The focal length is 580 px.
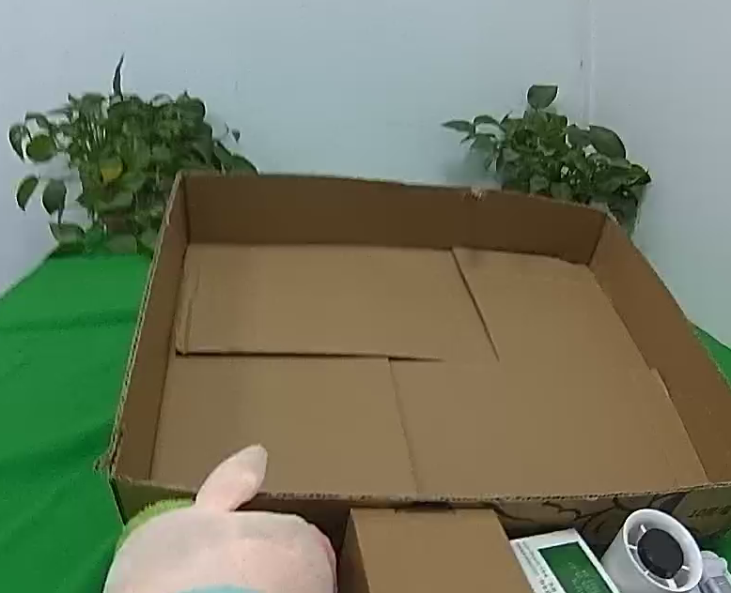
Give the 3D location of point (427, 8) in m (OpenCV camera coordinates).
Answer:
(0.187, -0.709, 1.314)

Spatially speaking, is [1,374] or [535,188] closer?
[1,374]

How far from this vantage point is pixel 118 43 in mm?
1260

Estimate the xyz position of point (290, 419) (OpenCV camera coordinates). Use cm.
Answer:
(-5.1, 8.4, 39.2)

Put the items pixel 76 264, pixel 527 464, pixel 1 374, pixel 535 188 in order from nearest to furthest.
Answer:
pixel 527 464, pixel 1 374, pixel 76 264, pixel 535 188

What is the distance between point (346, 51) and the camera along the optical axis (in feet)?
4.377

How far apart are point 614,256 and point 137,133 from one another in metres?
0.955

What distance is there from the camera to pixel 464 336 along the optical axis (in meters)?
0.510

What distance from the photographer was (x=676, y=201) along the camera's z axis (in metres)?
1.043

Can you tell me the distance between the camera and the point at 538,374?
48.0cm

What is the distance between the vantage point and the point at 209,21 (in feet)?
4.189

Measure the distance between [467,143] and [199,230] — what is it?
0.995 m

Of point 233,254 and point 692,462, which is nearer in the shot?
point 692,462

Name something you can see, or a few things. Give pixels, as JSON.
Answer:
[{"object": "white handheld fan", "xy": [668, 586]}]

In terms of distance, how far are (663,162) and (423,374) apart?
36.29 inches

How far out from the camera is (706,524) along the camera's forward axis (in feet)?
1.175

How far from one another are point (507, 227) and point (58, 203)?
94.2 cm

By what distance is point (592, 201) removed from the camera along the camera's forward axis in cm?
116.8
